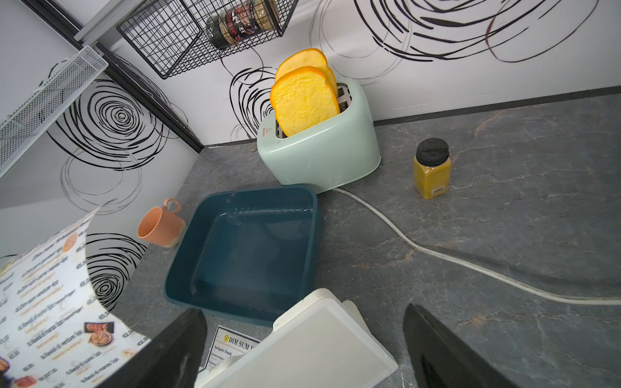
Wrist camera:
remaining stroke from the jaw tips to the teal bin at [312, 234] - 0.252 meters.
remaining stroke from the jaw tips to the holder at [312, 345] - 0.066 meters.
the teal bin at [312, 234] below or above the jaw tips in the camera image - Above.
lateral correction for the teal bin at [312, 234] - Right.
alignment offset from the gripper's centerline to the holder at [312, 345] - Right by 0.007 meters; down by 0.133 meters.
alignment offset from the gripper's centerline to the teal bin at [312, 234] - Right by 0.011 meters; down by 0.145 meters.
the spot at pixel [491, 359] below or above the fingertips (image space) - Below.
